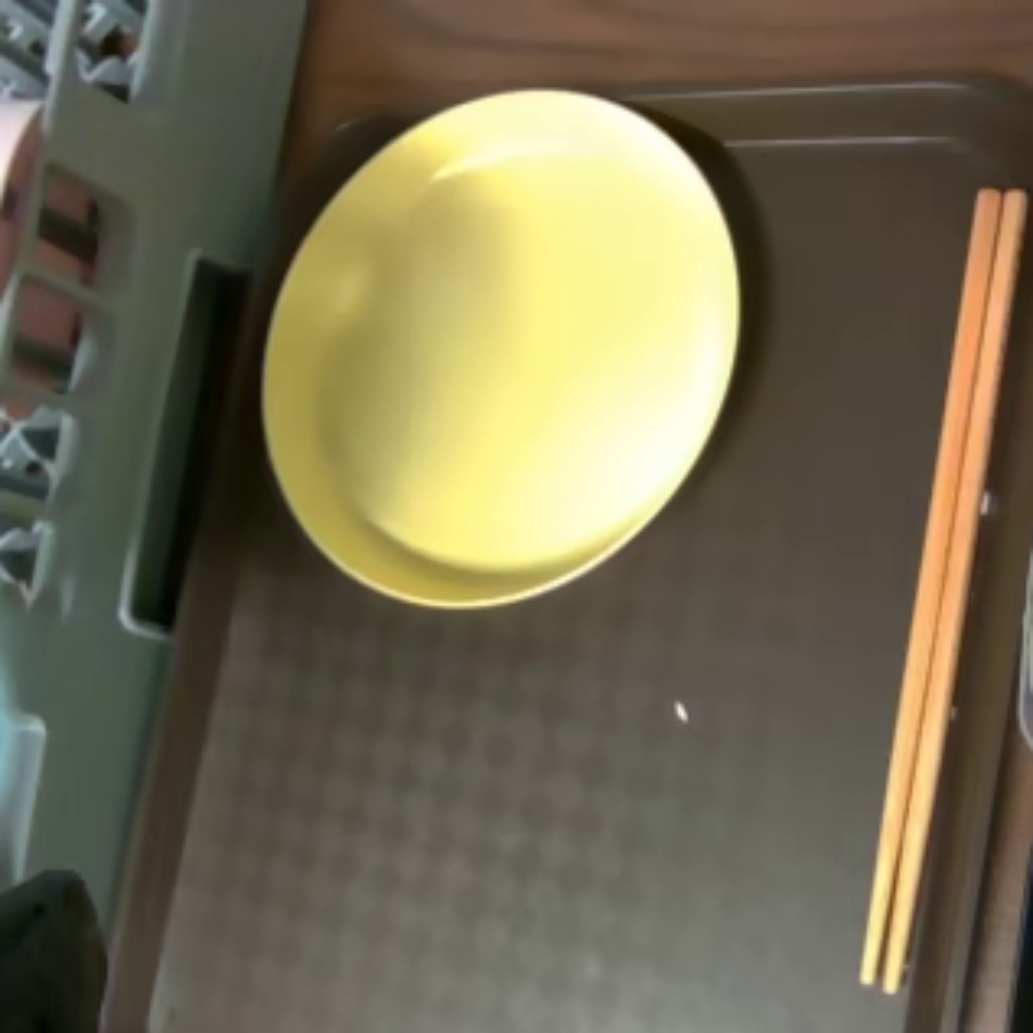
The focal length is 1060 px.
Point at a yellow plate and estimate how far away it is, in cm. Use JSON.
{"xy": [500, 356], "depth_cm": 38.1}
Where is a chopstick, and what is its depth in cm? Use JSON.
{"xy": [969, 483], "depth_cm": 31.0}
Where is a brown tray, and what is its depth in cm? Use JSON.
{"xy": [493, 910], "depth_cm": 35.0}
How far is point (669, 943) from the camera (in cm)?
32.5
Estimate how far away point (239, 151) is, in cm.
42.3
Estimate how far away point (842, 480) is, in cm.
32.8
